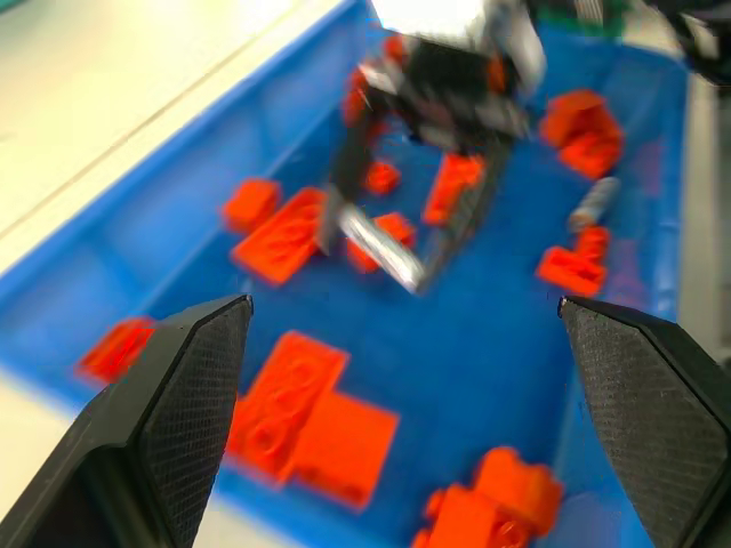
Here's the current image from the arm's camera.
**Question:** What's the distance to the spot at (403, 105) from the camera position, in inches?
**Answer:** Roughly 8in.

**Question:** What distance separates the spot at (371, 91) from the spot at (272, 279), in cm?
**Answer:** Roughly 10cm.

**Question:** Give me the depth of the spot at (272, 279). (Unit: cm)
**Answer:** It's roughly 23cm from the lens.

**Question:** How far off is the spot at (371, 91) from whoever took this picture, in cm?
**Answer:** It's 21cm away.

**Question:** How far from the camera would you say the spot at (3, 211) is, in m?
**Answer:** About 0.27m.

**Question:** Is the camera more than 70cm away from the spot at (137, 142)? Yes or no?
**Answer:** No

